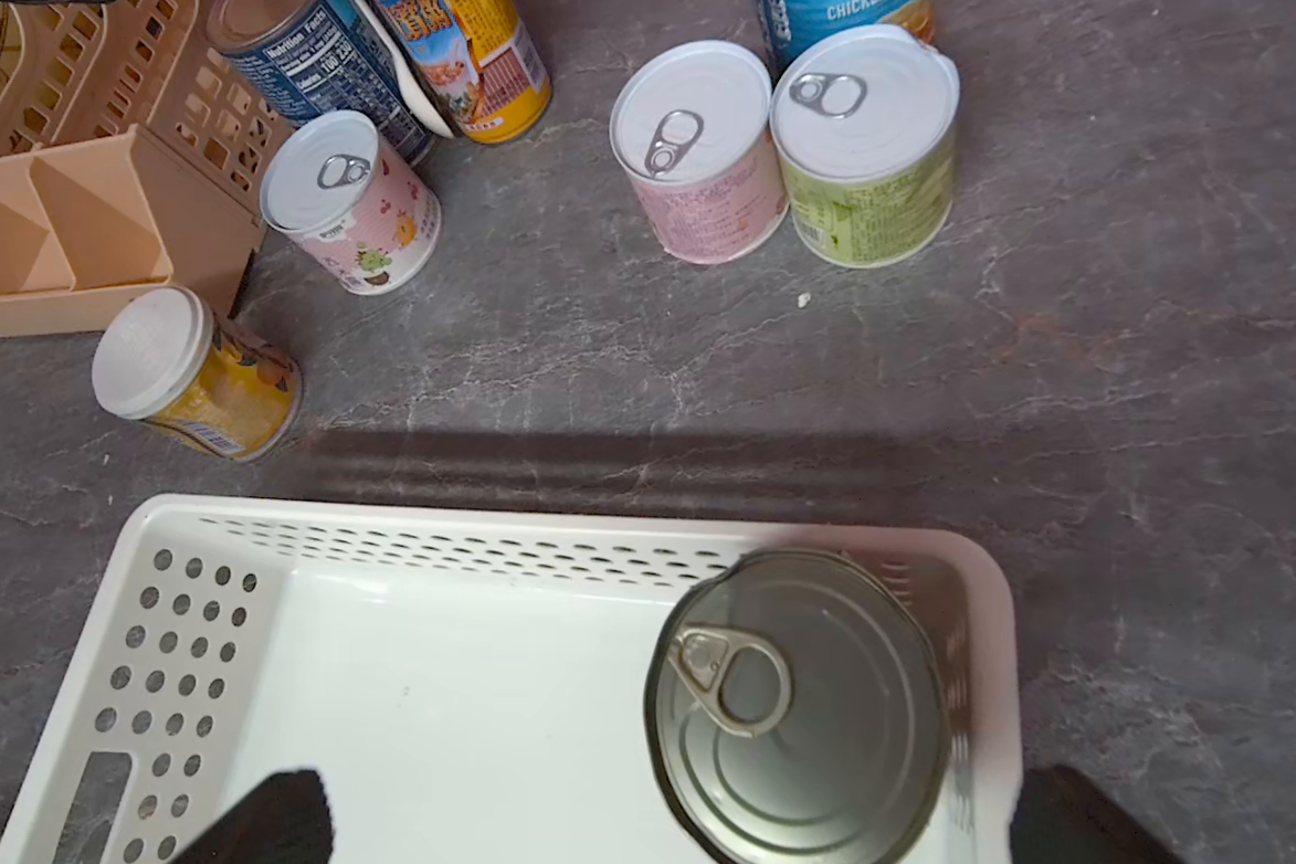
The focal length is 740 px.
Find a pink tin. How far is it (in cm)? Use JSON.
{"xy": [688, 113], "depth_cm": 33.6}
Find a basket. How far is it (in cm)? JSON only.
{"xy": [409, 651], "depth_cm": 34.0}
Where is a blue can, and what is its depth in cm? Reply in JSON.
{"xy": [291, 34], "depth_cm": 38.1}
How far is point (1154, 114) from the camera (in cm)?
33.0
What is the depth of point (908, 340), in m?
0.326
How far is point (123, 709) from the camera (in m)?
0.301
